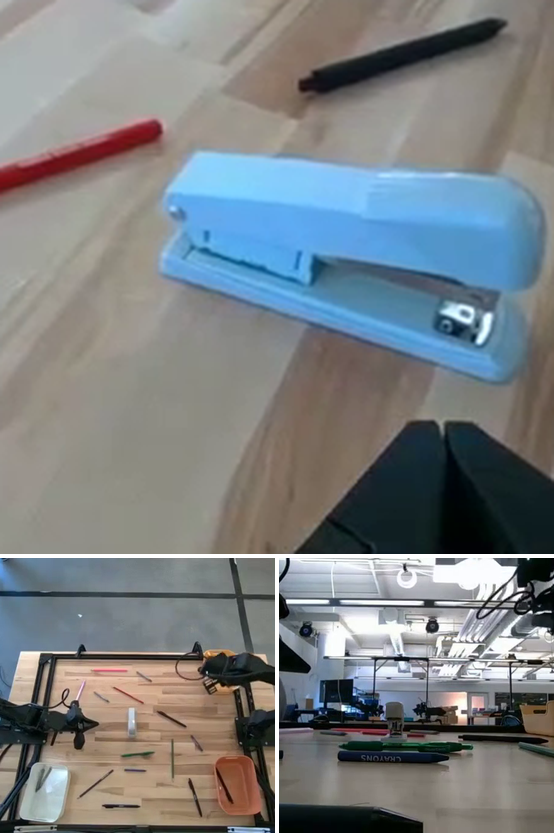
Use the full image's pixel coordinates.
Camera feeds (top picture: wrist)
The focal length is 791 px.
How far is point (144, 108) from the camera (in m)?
0.322
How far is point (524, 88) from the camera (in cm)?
39.3
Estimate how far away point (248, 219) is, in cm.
24.1
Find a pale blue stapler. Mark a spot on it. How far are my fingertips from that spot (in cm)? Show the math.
Where the fingertips would meet: at (454, 462), depth ≈ 11.0 cm
Pale blue stapler: at (356, 246), depth ≈ 23.8 cm
Forward = object depth - fingertip depth = 23.8 - 11.0 = 12.8 cm
Right of the fingertips ≈ -1.8 cm
Down from the fingertips ≈ -4.3 cm
Distance = sqrt(forward^2 + right^2 + down^2) = sqrt(12.8^2 + (-1.8)^2 + (-4.3)^2) = 13.6 cm
